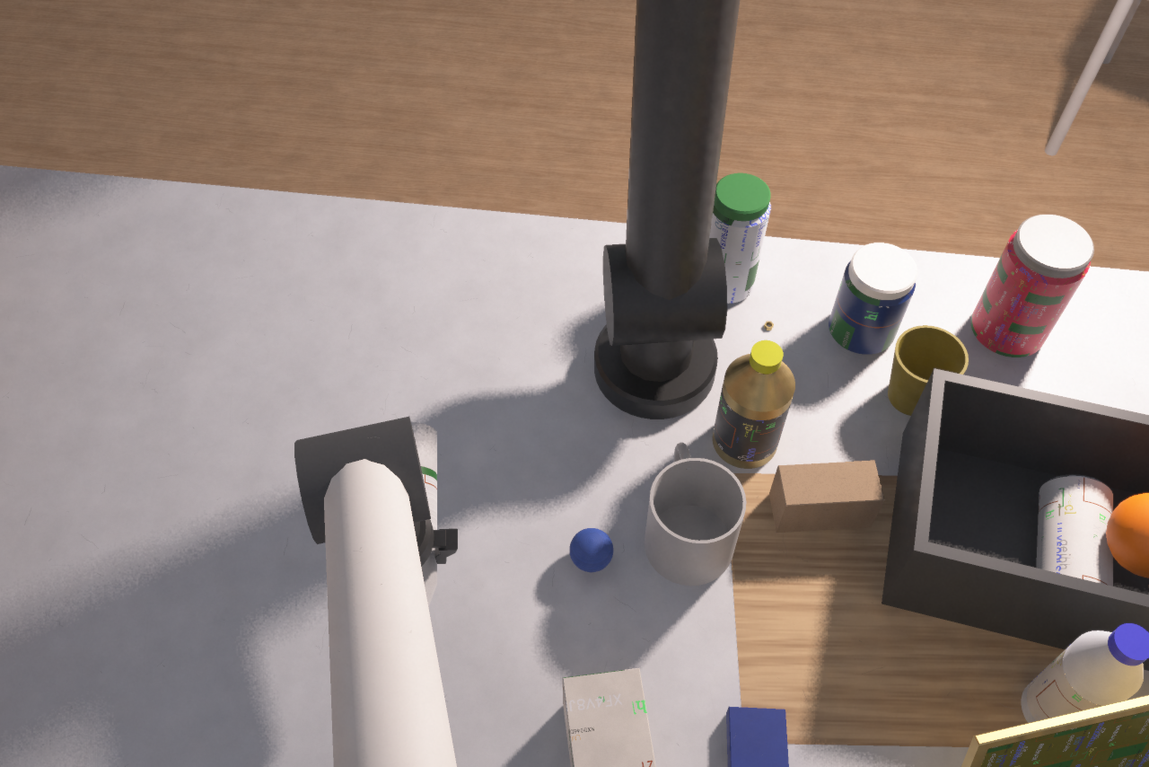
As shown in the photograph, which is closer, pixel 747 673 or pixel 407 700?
pixel 407 700

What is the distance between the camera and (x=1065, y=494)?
1.04m

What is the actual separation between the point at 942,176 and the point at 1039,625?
5.425 feet

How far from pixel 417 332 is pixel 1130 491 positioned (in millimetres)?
774

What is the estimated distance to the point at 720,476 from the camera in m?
1.03

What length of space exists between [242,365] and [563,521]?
0.41 meters

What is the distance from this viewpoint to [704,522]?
3.559 ft

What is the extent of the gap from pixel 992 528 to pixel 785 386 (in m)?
0.27

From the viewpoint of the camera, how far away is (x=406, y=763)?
1.492 ft

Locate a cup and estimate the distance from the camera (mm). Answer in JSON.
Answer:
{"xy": [921, 361], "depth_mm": 1165}

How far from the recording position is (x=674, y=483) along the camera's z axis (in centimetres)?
105.0

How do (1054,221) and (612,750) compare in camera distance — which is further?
(1054,221)

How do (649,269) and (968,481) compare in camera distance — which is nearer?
(649,269)

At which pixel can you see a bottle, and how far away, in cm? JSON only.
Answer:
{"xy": [1089, 674], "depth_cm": 87.0}

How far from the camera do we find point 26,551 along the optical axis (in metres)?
1.07

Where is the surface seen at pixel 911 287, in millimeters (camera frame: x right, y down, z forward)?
(352, -100, 1126)

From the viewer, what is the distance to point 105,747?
96.4 cm

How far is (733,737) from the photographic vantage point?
94.8cm

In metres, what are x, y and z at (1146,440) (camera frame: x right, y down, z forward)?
(0.547, 0.054, 1.032)
